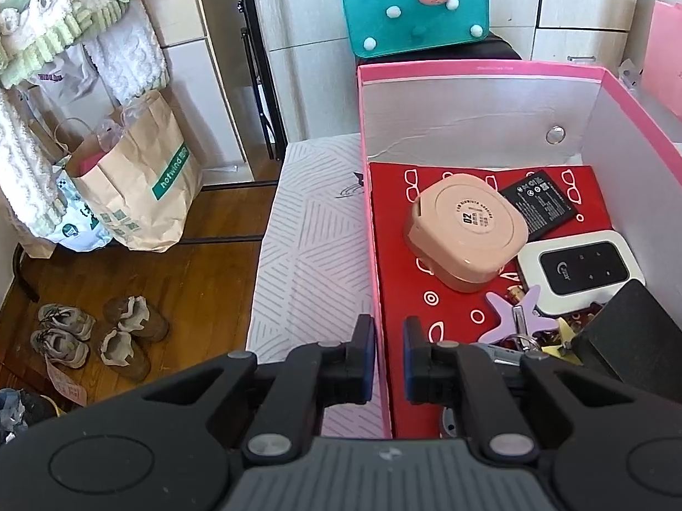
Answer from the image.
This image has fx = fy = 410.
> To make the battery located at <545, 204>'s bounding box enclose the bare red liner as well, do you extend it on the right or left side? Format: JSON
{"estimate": "left"}
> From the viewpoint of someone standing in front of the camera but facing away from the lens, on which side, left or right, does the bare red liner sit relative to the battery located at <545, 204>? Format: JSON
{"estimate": "left"}
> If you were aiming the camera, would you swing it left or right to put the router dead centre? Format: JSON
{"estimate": "right"}
